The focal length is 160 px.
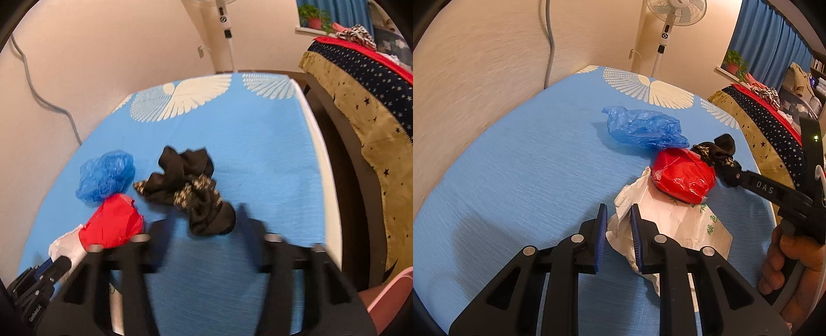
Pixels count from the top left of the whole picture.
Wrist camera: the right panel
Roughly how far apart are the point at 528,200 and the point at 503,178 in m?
0.041

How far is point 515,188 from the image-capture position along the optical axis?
0.413 ft

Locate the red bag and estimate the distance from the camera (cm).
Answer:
[684,178], 14.7 cm

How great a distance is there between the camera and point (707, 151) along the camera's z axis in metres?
0.189

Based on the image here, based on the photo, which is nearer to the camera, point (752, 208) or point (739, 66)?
point (752, 208)

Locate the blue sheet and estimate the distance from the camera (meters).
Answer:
(522,165), 0.144 meters

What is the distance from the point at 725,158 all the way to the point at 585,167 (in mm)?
180

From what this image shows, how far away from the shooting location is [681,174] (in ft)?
0.492

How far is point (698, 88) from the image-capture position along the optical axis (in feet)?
4.105

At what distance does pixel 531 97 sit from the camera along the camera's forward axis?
24.5 centimetres

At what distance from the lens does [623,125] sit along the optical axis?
18.7 cm

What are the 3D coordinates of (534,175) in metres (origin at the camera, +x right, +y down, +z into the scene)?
(-0.084, 0.006, 0.141)

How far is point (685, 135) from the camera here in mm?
256

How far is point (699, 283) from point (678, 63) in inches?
60.89

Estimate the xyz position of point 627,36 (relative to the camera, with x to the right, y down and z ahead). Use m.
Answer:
(0.049, -0.791, 0.710)

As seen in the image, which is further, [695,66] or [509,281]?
[695,66]

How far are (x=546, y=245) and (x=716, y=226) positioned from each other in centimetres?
15.8

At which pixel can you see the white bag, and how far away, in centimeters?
(674, 222), 12.7 centimeters

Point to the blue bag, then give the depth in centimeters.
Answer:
(643, 128), 19.0 centimeters

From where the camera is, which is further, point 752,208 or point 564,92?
point 564,92

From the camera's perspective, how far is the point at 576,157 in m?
0.170
